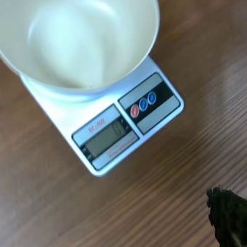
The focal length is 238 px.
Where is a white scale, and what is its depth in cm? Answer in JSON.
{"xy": [67, 114], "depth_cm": 29.2}
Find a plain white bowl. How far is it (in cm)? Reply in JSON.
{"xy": [76, 35], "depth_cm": 29.7}
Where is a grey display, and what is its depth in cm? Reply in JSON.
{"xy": [106, 139], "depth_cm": 29.3}
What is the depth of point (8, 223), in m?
0.28
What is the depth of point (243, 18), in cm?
36.8
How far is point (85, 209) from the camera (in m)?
0.29
